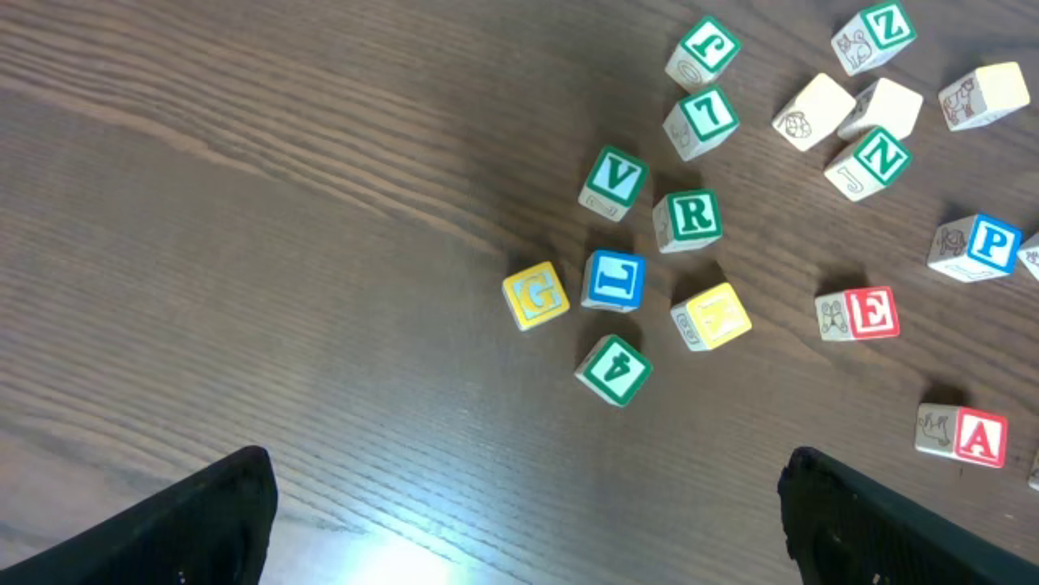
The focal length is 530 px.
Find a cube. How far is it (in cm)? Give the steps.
Position in the image: (976, 244)
Edges: (964, 282), (986, 215)
Size in the image = sqrt((986 - 964)^2 + (282 - 215)^2) = 71 px
True size ≈ 4.4 cm
Distance from the camera = focal length * true size / size in the image = 530 * 4.4 / 71 = 32.8 cm
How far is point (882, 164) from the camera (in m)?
0.32
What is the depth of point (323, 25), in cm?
35.3
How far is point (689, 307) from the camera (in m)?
0.31
